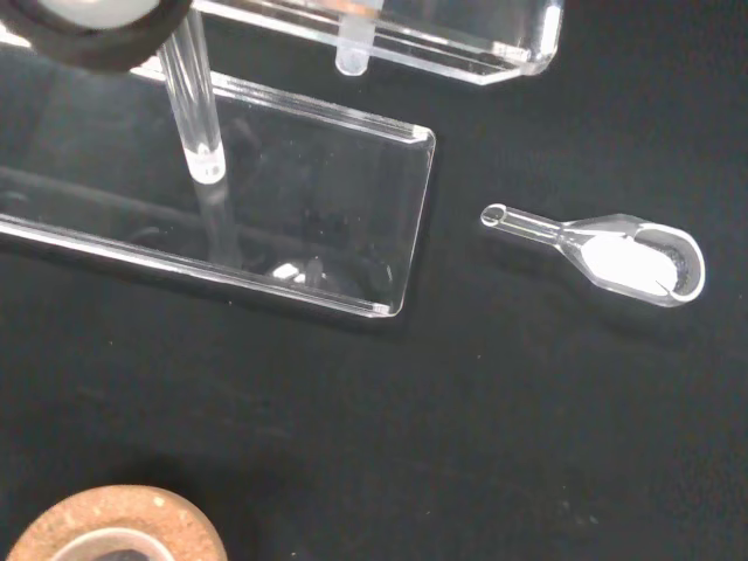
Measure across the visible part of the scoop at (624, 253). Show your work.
True span ≈ 10.4 cm
Edge pixels: (486, 209), (704, 279)
Apparent span = √((704 - 486)² + (279 - 209)²) = 229 px
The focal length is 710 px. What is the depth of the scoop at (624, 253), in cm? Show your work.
Distance from the camera = focal length · true span / apparent span = 710 · 10.4 / 229 = 32.2 cm
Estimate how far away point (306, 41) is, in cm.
35.1
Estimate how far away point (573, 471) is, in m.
0.312
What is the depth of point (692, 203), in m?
0.357
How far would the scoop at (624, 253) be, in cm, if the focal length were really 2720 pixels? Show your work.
Distance from the camera = focal length · true span / apparent span = 2720 · 10.4 / 229 = 123.5 cm
